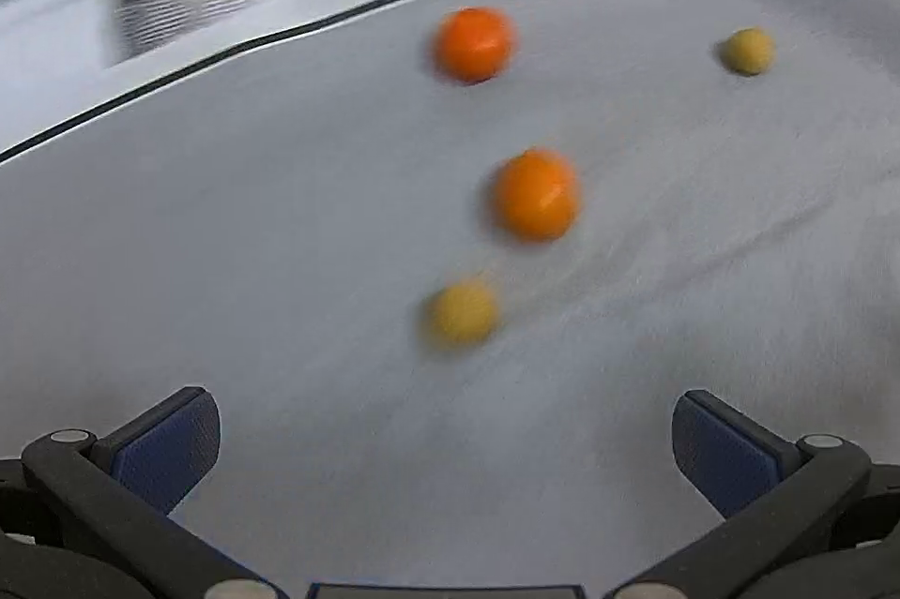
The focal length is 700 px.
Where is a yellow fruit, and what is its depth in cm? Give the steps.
Location: (462, 313)
Edge pixels: (429, 322), (497, 305)
Size in the image = sqrt((497 - 429)^2 + (322 - 305)^2) = 70 px
Actual size ≈ 2.9 cm
Depth = focal length * actual size / size in the image = 700 * 2.9 / 70 = 29.0 cm
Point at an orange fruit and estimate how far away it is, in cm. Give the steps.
Location: (535, 190)
Edge pixels: (536, 149), (536, 240)
Size in the image = 240 - 149 = 91 px
Actual size ≈ 4.0 cm
Depth = focal length * actual size / size in the image = 700 * 4.0 / 91 = 30.8 cm
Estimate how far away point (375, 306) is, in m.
0.30
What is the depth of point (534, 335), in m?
0.29
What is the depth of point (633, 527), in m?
0.25
